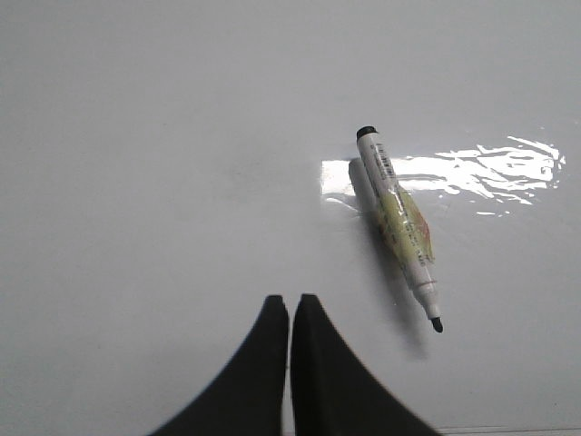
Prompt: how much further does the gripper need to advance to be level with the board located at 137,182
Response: About 190 mm.

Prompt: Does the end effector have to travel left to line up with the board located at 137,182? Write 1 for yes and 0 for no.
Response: 1

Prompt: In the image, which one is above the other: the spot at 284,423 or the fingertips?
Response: The fingertips.

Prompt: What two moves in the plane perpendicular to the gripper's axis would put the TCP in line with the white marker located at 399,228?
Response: 66 mm to the right, 36 mm down.

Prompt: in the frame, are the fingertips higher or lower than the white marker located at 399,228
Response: Lower.

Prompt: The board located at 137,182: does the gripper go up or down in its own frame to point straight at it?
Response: Down.

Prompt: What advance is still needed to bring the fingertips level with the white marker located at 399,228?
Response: About 141 mm.

